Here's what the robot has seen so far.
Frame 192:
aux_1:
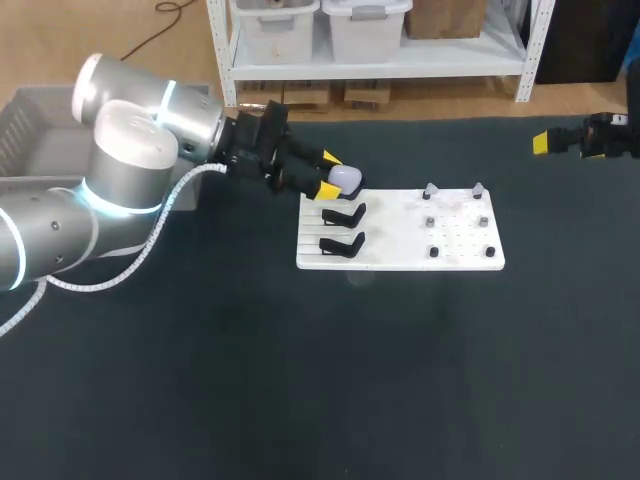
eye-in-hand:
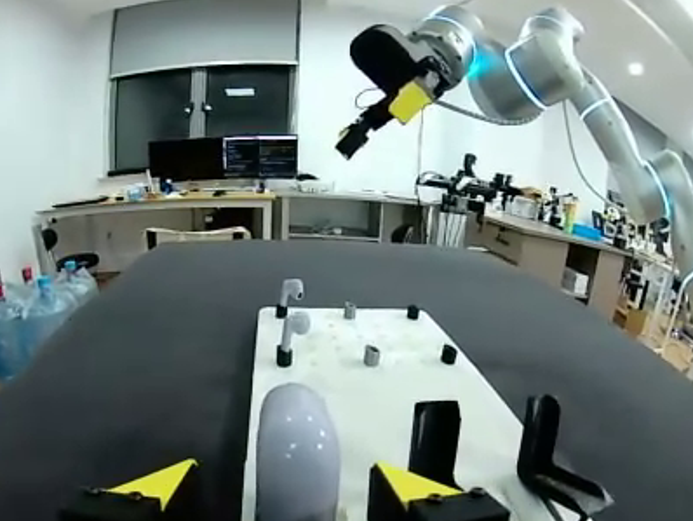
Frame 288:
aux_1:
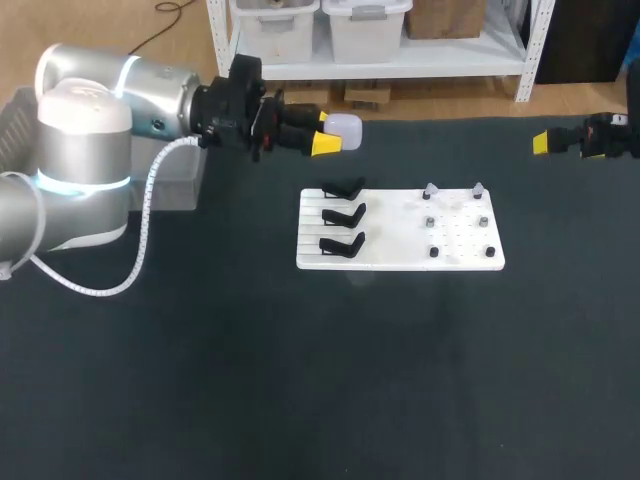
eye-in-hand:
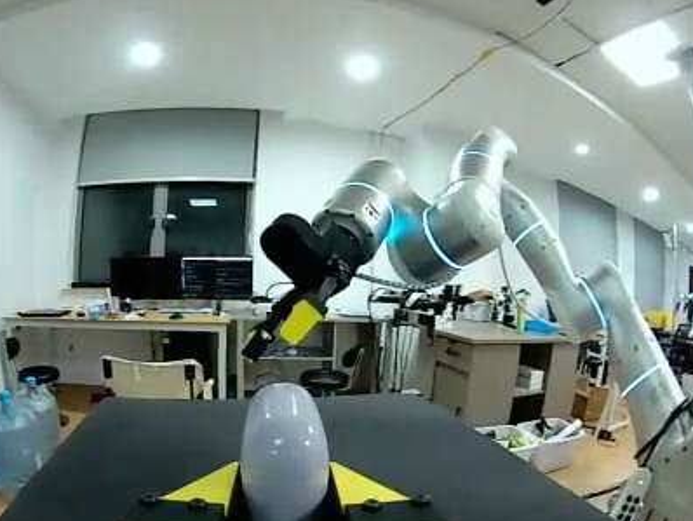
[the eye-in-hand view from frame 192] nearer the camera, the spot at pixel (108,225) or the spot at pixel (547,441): the spot at pixel (547,441)
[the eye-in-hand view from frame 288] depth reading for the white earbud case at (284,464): 7.9 cm
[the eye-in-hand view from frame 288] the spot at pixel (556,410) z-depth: 194.8 cm
